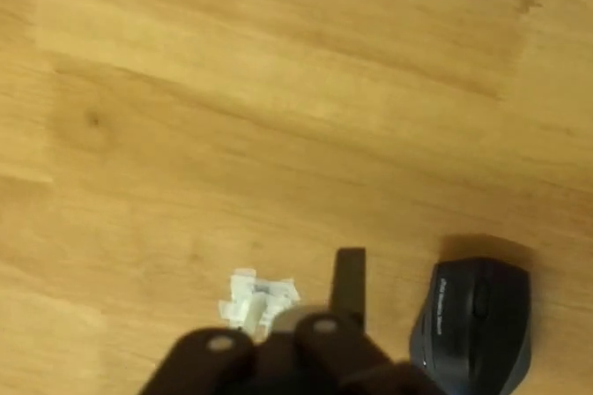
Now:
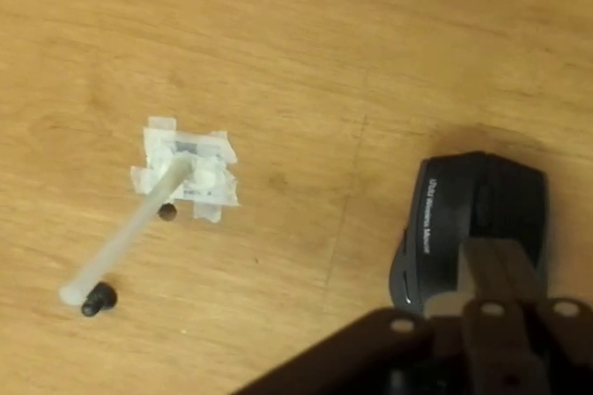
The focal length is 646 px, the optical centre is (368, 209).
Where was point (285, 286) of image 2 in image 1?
hidden
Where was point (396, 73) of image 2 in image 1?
[420, 246]
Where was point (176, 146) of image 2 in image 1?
[255, 288]
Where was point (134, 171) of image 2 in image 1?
[221, 303]
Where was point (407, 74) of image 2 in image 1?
[429, 246]
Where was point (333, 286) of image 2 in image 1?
hidden
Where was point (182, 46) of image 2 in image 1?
[264, 222]
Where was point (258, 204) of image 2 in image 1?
hidden
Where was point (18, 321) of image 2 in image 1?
out of view
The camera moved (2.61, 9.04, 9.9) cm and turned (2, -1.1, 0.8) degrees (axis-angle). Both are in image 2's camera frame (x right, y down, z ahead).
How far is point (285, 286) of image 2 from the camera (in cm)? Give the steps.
Same point in image 1: hidden, so can't triangulate
Depth by eye ≈ 31.1 cm
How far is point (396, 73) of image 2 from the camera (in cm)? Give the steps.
Same point in image 1: (420, 246)
Lens distortion: small
Without the rotation = (420, 246) rotated by (-2, 1.1, -0.8) degrees = (433, 268)
Disparity in y = 268 − 73 = 195 px
Pixels from centre = 268 − 209 = 59 px
Depth = (focal length × move down − pixels from centre × move ahead) / disparity = (646 × 9.04 − 59 × 9.9) / 195 = (5839.84 − 584.1) / 195 = 5255.74 / 195 = 27.0 cm
